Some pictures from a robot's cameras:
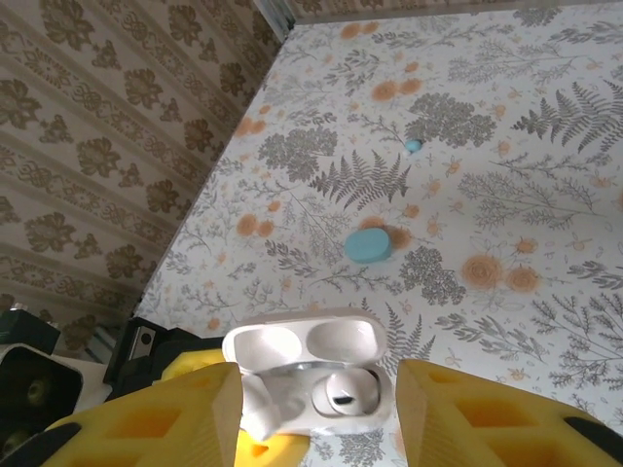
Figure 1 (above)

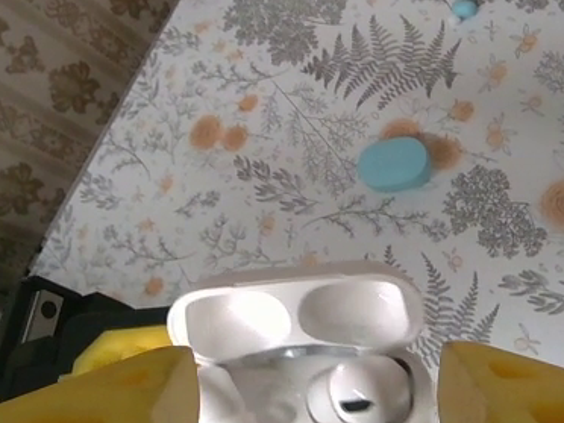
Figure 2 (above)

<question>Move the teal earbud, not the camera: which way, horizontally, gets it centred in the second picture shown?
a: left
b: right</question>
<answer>a</answer>
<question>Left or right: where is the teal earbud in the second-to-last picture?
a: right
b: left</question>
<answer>a</answer>
